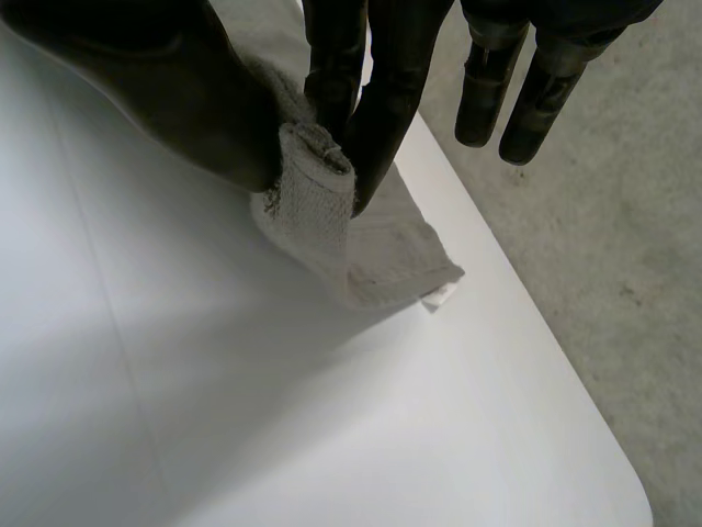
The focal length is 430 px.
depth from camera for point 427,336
roughly 0.368 metres
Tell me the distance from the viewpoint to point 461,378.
roughly 0.369 metres
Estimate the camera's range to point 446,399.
roughly 0.340 metres
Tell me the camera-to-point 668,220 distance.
roughly 0.505 metres
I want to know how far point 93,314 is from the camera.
roughly 0.194 metres
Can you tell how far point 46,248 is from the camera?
roughly 0.195 metres
